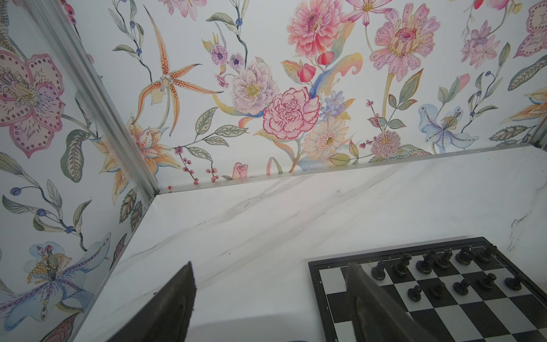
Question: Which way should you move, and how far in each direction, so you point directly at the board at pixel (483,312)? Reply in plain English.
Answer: The lateral and vertical move bringing the gripper in line with the board is 29.0 cm right and 19.5 cm down.

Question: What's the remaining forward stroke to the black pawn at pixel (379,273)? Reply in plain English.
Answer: The remaining forward travel before the fingers are even with the black pawn at pixel (379,273) is 13.5 cm.

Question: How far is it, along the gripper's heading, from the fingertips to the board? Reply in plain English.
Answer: Projected onto the approach axis, the distance from the fingertips to the board comes to 8.5 cm.

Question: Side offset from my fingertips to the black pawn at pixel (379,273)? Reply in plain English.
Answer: To line the gripper up with the black pawn at pixel (379,273), it needs to move 17.3 cm right.

